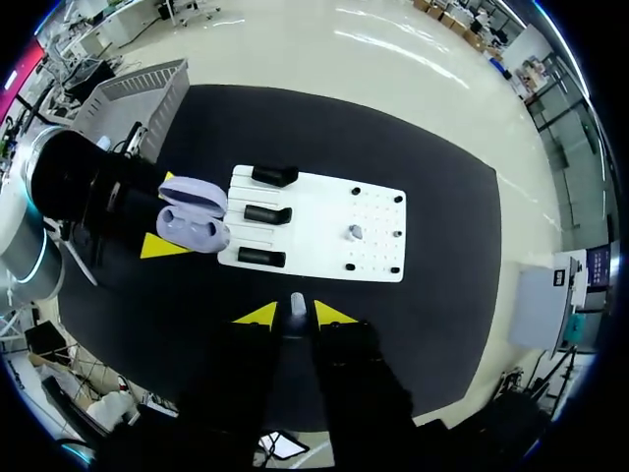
the spot at pixel (x=394, y=78) camera range:
29.3 centimeters
which nearer the spot at pixel (x=151, y=134) or the spot at pixel (x=187, y=242):
The spot at pixel (x=187, y=242)
Distance (the spot at pixel (x=187, y=242), the spot at pixel (x=341, y=65)):
39.2 centimeters
the spot at pixel (x=385, y=347) camera range:
29.8 centimeters
